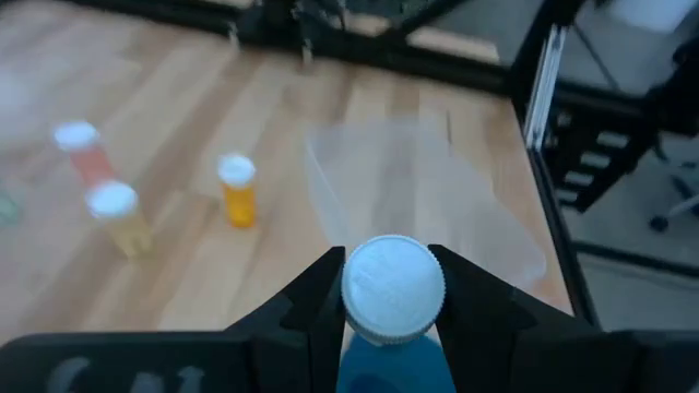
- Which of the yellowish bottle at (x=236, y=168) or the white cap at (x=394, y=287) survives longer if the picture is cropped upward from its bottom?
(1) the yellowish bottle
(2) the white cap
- 1
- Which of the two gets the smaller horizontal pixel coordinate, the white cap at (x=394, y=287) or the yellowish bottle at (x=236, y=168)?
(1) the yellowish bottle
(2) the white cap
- 1
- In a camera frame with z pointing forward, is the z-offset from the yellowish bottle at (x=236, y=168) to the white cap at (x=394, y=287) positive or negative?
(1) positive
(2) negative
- 2
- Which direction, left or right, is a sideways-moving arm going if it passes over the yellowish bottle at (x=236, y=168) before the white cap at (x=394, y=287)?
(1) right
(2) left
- 1
